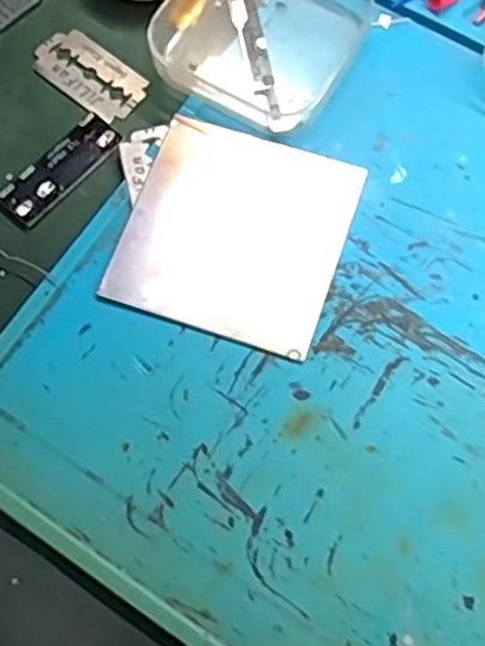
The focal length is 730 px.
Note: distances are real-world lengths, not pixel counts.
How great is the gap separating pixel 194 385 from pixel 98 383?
0.029 metres

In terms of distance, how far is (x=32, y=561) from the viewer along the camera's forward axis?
0.208 meters

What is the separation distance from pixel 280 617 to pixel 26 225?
0.469 feet

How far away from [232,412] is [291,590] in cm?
5.2

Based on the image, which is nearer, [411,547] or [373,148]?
[411,547]

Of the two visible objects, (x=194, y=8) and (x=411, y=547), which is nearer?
(x=411, y=547)

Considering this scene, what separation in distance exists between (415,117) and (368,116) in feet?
0.052

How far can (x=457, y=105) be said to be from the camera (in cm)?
24.1

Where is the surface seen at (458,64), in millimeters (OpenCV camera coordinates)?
(75, -90, 247)

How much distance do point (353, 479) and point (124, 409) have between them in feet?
0.227

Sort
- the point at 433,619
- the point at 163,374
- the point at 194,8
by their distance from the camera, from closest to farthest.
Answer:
the point at 433,619, the point at 163,374, the point at 194,8

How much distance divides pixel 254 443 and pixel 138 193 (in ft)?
0.293

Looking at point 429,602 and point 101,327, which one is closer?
point 429,602

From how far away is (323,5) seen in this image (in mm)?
258

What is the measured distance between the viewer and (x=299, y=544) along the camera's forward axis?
0.665 feet

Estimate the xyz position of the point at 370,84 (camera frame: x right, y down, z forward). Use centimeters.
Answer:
(4.4, -8.1, 24.6)

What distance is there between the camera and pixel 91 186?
0.242 m

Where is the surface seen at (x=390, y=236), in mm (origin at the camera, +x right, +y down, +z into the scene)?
(47, -28, 229)

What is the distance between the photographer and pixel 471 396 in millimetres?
212

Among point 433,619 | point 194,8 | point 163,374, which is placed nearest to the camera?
point 433,619

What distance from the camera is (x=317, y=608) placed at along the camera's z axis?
7.80 inches

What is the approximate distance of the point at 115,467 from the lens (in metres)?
0.213

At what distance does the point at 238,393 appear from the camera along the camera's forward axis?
217 mm
